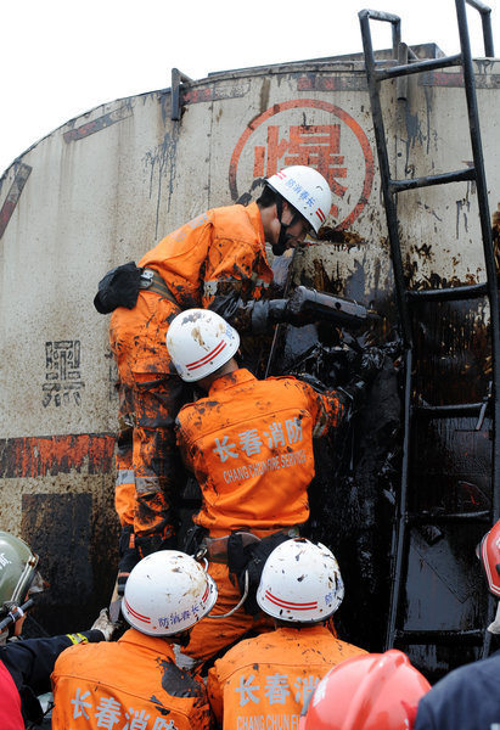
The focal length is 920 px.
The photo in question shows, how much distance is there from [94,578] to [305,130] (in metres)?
2.32

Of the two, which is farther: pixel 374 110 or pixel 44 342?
pixel 44 342

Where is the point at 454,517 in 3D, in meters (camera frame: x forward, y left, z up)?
(3.72, -0.83, -0.62)

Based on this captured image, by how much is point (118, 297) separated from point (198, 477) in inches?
35.0

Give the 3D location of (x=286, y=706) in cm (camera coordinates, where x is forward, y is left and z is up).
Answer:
(258, -10, -96)

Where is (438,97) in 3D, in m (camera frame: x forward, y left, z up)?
(4.22, -0.87, 1.23)

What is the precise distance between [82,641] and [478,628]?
1593mm

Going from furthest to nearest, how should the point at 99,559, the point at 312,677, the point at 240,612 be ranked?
1. the point at 99,559
2. the point at 240,612
3. the point at 312,677

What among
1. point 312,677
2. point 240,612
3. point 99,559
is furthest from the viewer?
point 99,559

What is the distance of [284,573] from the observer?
9.78ft

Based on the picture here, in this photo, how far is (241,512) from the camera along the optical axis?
139 inches

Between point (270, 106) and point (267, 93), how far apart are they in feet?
0.24

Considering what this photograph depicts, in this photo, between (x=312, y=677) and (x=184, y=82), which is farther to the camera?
(x=184, y=82)

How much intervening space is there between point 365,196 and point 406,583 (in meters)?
1.76

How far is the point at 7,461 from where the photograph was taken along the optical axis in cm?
455

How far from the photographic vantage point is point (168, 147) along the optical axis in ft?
14.9

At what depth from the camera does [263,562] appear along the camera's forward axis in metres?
3.37

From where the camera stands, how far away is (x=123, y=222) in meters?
4.56

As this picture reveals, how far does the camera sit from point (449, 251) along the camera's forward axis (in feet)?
13.6

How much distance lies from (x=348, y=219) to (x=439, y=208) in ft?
1.37

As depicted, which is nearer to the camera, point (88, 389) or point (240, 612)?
point (240, 612)

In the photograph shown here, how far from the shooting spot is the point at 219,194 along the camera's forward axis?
4.43 metres

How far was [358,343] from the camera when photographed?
4172 millimetres
